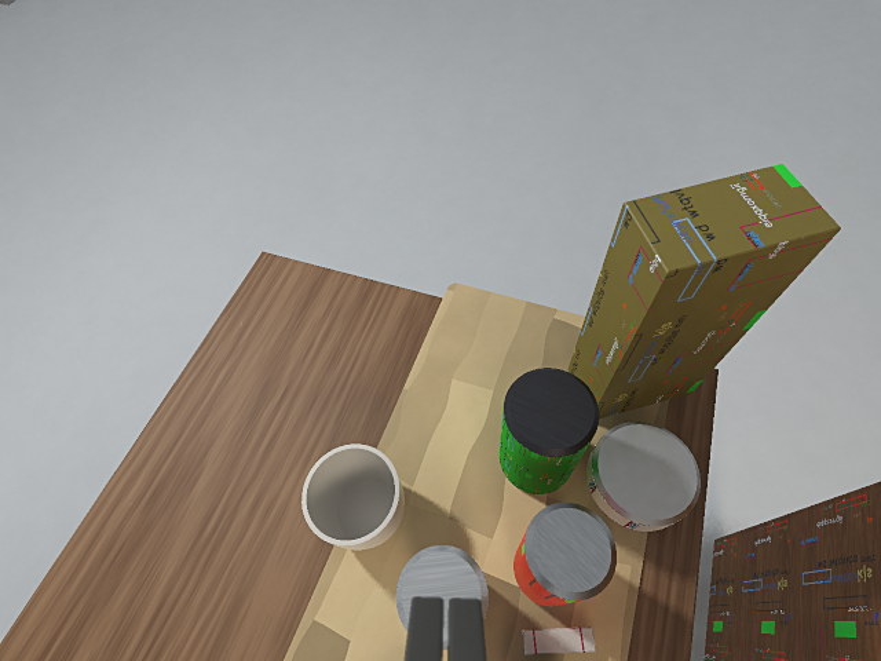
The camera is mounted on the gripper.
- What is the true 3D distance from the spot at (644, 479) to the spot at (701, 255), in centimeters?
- 21 cm.
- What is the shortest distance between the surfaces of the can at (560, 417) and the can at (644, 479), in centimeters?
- 1 cm.
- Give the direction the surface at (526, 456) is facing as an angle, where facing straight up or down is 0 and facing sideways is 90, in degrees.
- 89°.
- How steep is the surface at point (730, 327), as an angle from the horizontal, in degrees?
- 90°.
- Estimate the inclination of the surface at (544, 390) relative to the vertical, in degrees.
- 90°.
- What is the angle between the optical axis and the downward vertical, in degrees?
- 31°.
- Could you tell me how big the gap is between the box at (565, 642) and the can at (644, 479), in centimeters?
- 8 cm.
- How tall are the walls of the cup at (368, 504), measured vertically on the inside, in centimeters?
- 7 cm.
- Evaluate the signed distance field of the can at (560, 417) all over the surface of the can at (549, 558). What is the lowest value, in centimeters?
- 3 cm.
